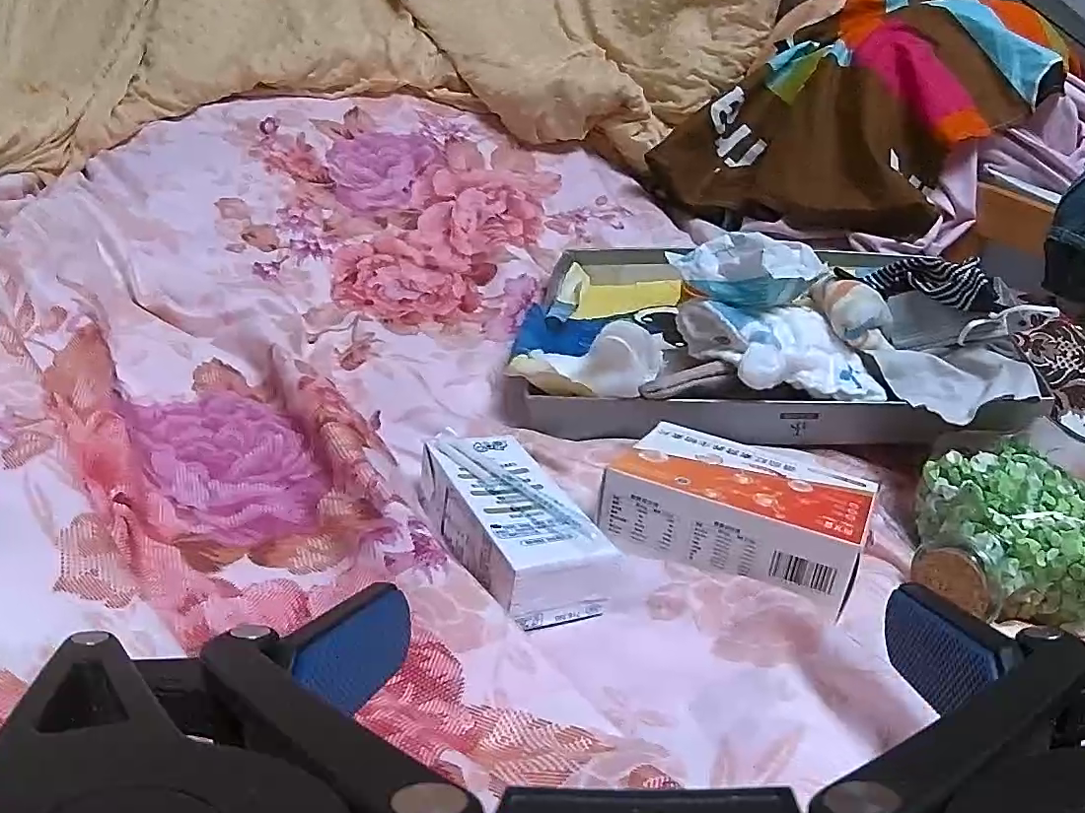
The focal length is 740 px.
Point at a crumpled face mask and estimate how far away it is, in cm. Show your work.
Pixel: (749, 271)
Opposite edges: (677, 271), (831, 271)
Size in the image = 831 - 677 = 154 px
Actual size ~ 10.3 cm
Depth = focal length * actual size / size in the image = 740 * 10.3 / 154 = 49.5 cm
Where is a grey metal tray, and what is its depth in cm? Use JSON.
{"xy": [788, 424], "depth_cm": 45.4}
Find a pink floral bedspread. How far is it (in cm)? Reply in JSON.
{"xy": [196, 374], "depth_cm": 37.7}
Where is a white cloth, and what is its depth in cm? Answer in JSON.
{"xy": [798, 340], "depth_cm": 44.5}
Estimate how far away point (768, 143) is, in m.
0.809
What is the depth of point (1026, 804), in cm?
5.4
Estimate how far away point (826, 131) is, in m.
0.728
